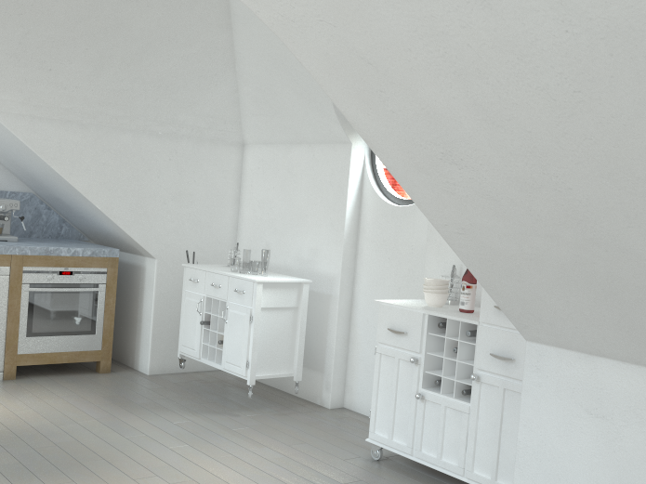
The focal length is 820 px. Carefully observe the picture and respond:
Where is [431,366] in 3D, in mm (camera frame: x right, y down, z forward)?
(588, 673, 4438)

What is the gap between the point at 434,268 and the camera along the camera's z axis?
5.06 meters

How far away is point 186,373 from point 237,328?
4.10ft

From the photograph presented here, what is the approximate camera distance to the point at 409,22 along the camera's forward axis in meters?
2.24

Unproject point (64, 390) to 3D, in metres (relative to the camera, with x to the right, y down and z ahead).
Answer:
(-1.79, 1.03, 5.76)

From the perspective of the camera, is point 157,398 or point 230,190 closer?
point 157,398

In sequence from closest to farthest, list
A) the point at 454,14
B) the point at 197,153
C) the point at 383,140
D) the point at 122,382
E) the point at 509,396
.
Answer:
the point at 454,14 < the point at 383,140 < the point at 509,396 < the point at 122,382 < the point at 197,153

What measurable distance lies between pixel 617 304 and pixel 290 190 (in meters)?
3.68

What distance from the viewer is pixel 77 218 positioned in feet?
22.3

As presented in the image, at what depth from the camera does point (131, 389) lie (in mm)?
5933

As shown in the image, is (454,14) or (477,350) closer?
(454,14)

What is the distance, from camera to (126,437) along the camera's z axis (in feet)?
15.7

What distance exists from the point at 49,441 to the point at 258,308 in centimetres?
153

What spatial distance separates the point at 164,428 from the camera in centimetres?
502

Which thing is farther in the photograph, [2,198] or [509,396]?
[2,198]

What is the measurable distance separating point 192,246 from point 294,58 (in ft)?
6.32

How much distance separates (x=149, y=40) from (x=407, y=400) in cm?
291

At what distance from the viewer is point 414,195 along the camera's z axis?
307 centimetres

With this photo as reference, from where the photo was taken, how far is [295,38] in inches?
104

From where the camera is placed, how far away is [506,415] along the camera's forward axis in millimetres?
3953

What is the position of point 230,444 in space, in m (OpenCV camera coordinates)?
(-0.53, 1.18, 4.80)

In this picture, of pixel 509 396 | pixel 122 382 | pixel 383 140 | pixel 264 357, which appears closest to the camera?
pixel 383 140

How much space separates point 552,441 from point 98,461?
91.7 inches
